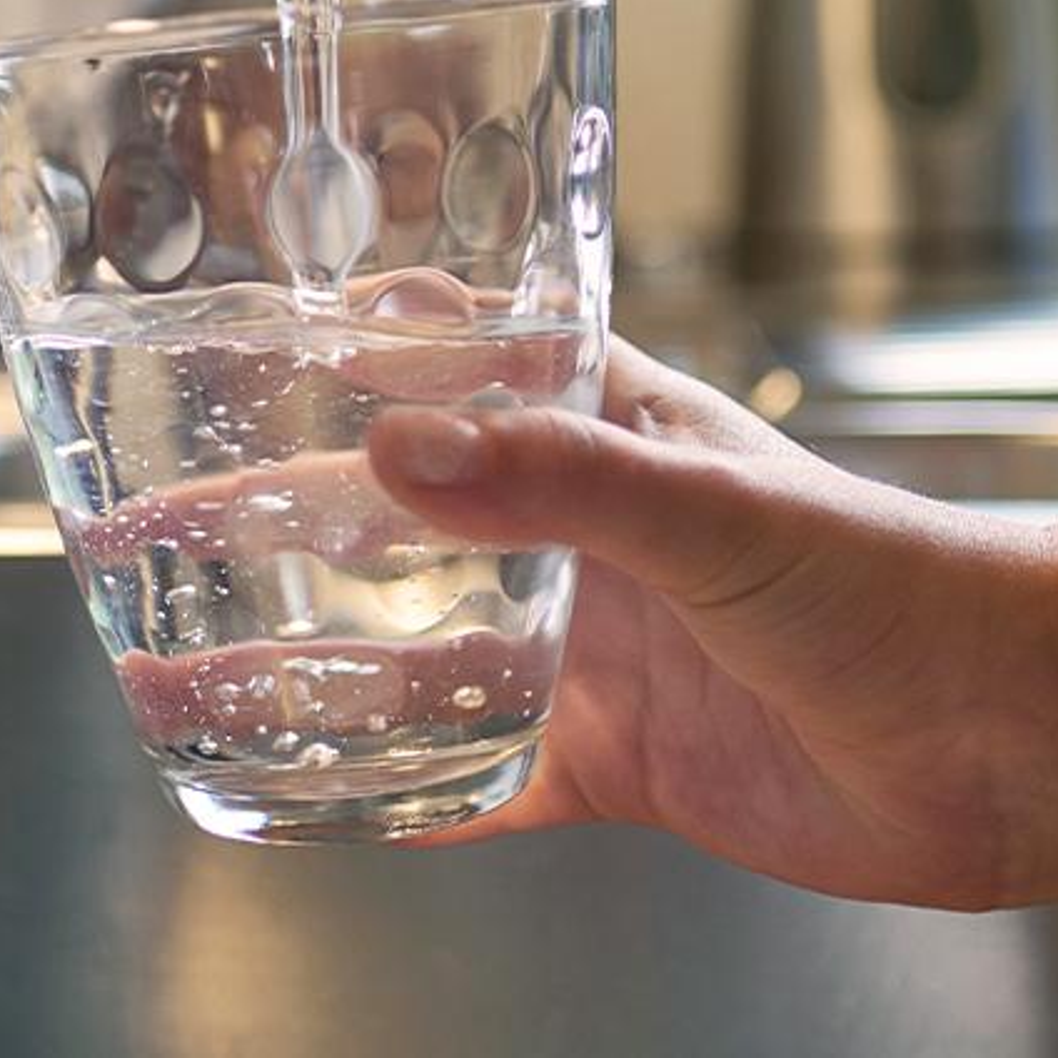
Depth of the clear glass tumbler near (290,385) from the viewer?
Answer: 52.5 centimeters
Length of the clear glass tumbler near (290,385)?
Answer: 10.9 centimeters
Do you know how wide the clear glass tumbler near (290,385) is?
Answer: 7.7 centimeters
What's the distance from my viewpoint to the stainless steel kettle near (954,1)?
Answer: 142.9 centimeters
